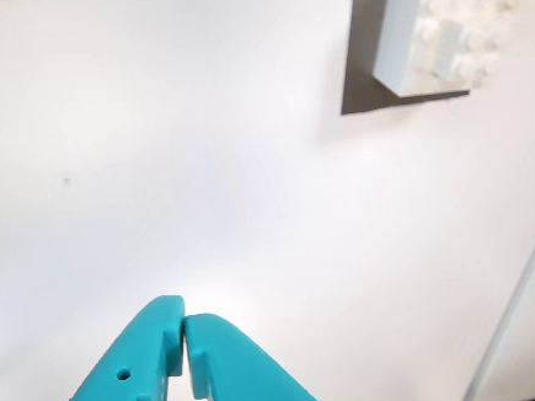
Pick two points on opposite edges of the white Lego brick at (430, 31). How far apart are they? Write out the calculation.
Actual span ≈ 3.4 cm
Opposite edges: (382, 22), (505, 45)
Span in pixels = √((505 − 382)² + (45 − 22)²) = 125 px
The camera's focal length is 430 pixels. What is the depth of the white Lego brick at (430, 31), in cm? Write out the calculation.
Distance from the camera = focal length × actual span / span in pixels = 430 × 3.4 / 125 = 11.7 cm
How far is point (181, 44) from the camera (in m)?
0.13
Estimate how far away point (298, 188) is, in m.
0.17
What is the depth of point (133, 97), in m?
0.14
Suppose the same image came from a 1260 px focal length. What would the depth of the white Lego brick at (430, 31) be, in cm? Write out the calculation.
Distance from the camera = focal length × actual span / span in pixels = 1260 × 3.4 / 125 = 34.3 cm
